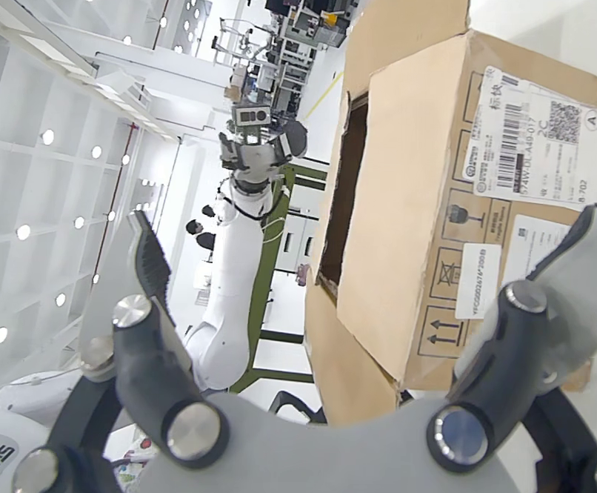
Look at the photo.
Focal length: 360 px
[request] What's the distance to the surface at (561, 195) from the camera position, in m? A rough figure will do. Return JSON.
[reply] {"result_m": 0.22}
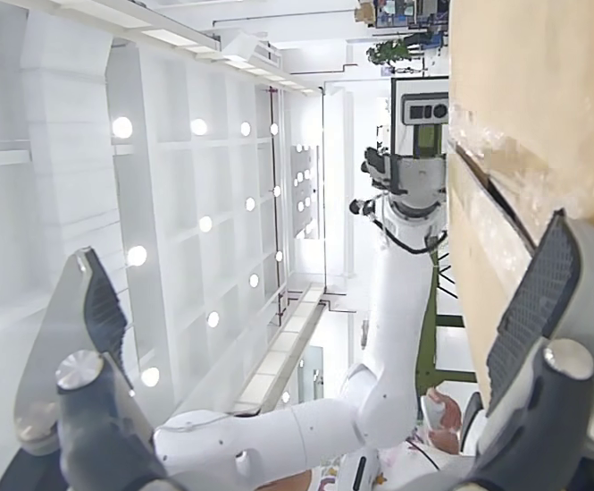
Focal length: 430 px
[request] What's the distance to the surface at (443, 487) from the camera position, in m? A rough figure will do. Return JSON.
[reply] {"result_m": 0.06}
